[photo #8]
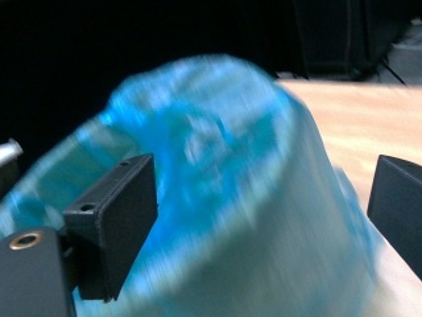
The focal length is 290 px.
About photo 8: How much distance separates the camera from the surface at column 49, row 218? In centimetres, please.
26 centimeters
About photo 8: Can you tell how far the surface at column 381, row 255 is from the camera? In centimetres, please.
27 centimeters
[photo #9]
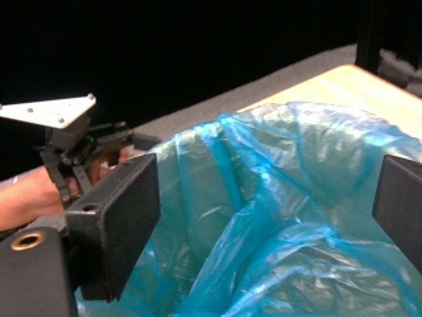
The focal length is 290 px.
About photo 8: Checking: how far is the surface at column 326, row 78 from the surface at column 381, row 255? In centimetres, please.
154 centimeters
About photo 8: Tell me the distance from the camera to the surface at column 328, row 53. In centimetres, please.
151 centimeters
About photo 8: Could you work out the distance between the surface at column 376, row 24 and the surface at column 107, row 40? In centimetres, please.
130 centimeters
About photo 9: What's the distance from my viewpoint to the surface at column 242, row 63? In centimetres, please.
125 centimeters
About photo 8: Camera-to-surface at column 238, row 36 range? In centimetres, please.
153 centimeters
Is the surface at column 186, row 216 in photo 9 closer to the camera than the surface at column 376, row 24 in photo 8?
Yes
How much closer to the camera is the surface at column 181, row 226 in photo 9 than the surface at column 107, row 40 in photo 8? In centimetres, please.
90 centimeters
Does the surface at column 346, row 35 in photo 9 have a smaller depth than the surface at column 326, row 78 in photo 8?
Yes
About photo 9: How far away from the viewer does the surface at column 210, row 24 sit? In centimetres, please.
109 centimeters
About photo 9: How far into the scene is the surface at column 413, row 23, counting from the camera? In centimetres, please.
124 centimeters
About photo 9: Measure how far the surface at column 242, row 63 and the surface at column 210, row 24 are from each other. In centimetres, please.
23 centimeters
